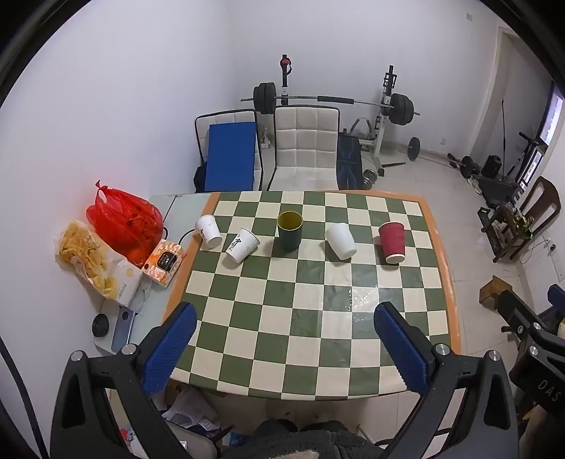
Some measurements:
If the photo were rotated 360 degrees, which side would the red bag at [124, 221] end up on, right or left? left
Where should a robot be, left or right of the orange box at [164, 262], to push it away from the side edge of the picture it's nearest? left
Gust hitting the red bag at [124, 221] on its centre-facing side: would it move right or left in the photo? left
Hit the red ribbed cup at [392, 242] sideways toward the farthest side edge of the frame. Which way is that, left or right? left
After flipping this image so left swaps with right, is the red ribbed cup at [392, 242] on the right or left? left
